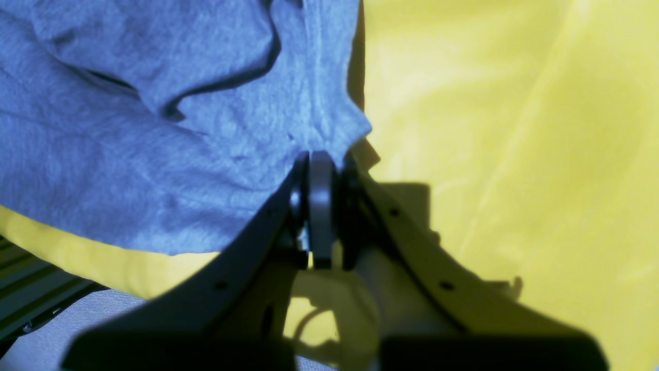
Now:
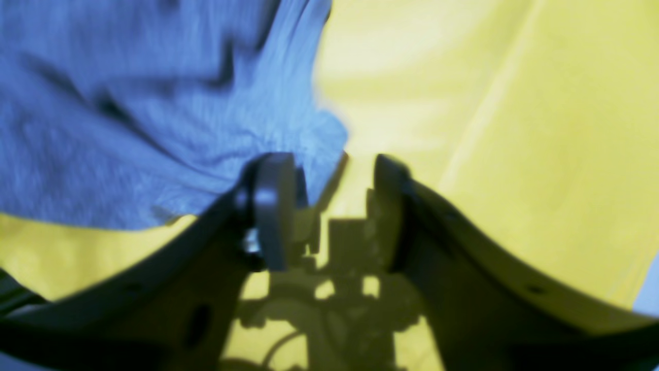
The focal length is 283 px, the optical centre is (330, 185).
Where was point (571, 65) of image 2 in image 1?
out of view
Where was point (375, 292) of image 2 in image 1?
hidden
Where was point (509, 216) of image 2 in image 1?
[604, 162]
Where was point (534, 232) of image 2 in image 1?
[636, 179]
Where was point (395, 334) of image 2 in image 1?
hidden
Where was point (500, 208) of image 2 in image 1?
[591, 153]
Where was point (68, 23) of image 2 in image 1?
out of view
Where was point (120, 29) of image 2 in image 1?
out of view
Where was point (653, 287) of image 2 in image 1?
out of view
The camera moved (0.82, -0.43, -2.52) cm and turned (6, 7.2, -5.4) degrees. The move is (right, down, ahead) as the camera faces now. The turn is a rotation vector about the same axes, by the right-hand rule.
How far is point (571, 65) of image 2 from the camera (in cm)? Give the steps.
Same point in image 1: out of view, so can't triangulate
Depth: about 21.7 cm
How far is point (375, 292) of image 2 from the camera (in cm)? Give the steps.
Same point in image 1: hidden, so can't triangulate
Depth: about 19.6 cm
